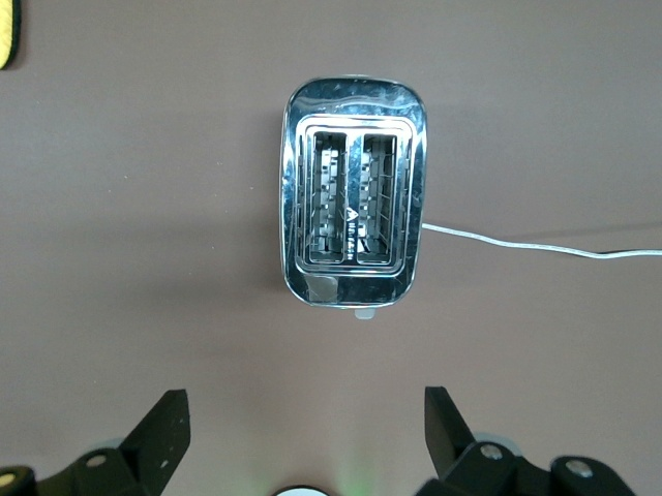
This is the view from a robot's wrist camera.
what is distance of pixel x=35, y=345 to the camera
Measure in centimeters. 63.6
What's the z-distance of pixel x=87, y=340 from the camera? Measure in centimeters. 63.6
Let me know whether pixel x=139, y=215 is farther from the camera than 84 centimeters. nope
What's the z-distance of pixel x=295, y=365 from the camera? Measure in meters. 0.654
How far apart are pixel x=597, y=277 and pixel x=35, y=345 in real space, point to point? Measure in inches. 35.7
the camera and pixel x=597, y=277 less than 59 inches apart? yep
